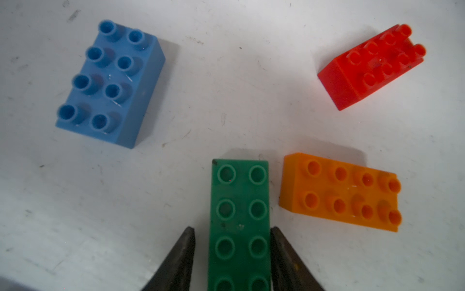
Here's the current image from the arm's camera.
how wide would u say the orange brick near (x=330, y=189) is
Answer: 2.9 cm
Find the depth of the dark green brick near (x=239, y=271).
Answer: 7.4 cm
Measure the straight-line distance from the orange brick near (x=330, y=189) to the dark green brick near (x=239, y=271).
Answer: 6.0 cm
